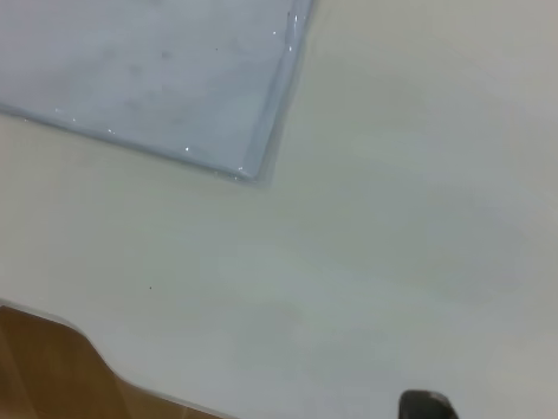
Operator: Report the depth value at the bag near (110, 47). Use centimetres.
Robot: The depth of the bag near (110, 47) is 51.7 cm.
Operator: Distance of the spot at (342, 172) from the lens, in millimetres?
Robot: From the viewpoint of this photo, the spot at (342, 172) is 492 mm away.
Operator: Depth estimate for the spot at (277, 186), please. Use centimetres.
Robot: The spot at (277, 186) is at a depth of 48.6 cm.
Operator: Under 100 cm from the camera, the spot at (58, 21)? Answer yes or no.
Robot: yes
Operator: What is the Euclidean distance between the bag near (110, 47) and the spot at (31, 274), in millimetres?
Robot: The distance of the bag near (110, 47) from the spot at (31, 274) is about 171 mm.
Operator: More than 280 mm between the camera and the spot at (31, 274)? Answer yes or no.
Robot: yes
